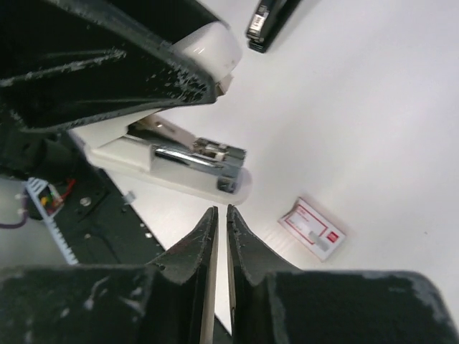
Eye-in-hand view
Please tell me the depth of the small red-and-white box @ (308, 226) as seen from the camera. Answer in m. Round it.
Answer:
I'd estimate 0.32 metres.
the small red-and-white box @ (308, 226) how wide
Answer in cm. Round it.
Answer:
About 4 centimetres across.
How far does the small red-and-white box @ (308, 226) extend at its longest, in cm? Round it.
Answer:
I'd say 6 centimetres.
